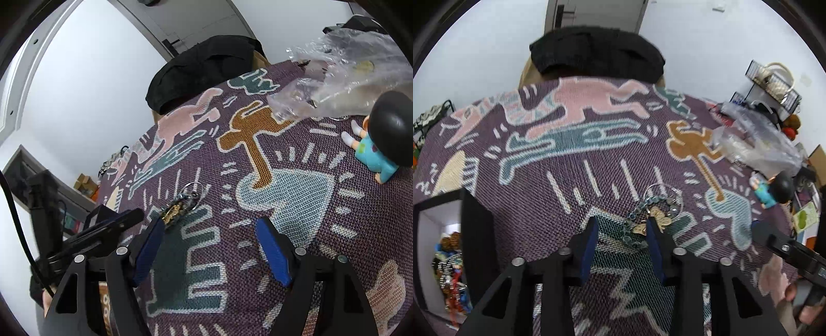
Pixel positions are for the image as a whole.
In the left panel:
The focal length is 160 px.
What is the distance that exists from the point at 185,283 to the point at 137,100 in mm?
1764

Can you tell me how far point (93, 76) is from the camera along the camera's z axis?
1.098 metres

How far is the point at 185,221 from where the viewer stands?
0.209 metres

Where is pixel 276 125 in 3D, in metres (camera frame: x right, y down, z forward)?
(0.102, -0.079, 0.216)

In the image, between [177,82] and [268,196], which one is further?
[177,82]

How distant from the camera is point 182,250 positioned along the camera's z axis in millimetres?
185

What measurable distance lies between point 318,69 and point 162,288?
1.260 ft

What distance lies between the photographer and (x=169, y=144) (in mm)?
381

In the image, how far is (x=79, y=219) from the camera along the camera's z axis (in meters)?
2.439

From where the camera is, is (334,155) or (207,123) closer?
(334,155)

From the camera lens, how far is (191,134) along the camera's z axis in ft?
1.134

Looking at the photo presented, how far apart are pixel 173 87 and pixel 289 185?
0.546 meters

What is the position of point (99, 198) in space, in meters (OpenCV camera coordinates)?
(-0.401, 0.076, 0.480)

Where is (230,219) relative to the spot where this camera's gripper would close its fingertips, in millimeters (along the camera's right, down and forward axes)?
(24, 11, 45)

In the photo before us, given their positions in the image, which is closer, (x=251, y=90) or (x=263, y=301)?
(x=263, y=301)

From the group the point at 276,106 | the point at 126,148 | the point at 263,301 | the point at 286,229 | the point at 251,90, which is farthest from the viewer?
the point at 126,148

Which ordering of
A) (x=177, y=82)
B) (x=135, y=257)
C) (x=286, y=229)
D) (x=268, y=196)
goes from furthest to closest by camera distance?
(x=177, y=82), (x=268, y=196), (x=286, y=229), (x=135, y=257)

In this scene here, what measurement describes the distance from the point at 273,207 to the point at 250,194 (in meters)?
0.033

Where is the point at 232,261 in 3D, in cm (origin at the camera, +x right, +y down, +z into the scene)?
(2.3, 8.4, 14.5)

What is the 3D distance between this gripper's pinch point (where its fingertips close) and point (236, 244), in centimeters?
4.9

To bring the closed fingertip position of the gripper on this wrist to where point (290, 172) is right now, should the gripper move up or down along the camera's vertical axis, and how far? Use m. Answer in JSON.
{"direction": "up", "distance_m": 0.043}

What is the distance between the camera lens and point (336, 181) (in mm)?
125

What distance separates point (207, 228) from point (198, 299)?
86 mm

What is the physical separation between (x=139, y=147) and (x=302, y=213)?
1.553ft

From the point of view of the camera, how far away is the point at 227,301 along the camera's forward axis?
0.119 metres

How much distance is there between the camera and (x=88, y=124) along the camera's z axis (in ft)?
4.850

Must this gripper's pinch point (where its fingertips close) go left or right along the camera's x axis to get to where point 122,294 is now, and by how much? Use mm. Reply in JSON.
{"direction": "left", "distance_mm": 36}
